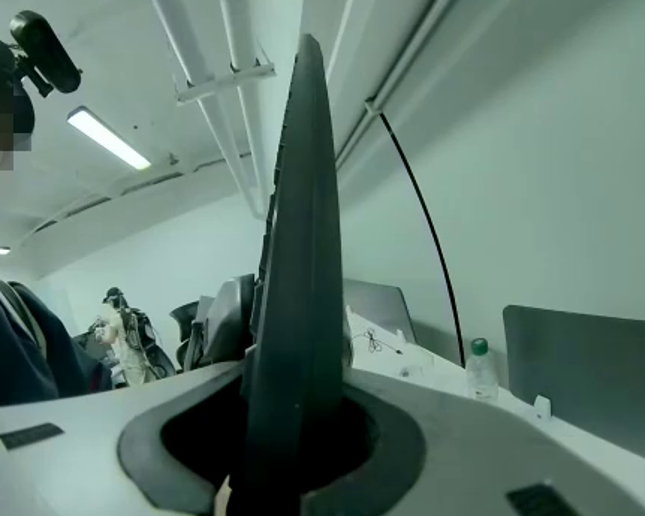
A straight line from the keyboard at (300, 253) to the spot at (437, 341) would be 1243 mm long.
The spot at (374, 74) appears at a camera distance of 766 mm.
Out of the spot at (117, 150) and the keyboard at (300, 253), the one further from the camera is the spot at (117, 150).
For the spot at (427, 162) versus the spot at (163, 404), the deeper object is the spot at (427, 162).
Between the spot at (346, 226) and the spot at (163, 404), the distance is 1791 mm.
